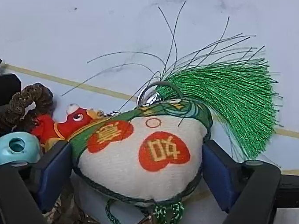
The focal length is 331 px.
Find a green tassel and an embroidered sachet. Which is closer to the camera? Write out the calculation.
Green tassel: pixel (226, 97), depth ≈ 19.7 cm
Embroidered sachet: pixel (143, 158), depth ≈ 12.5 cm
Comparison: 12.5 < 19.7
Answer: embroidered sachet
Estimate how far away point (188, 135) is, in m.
0.131
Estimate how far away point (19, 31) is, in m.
0.256
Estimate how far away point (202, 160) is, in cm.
12.9
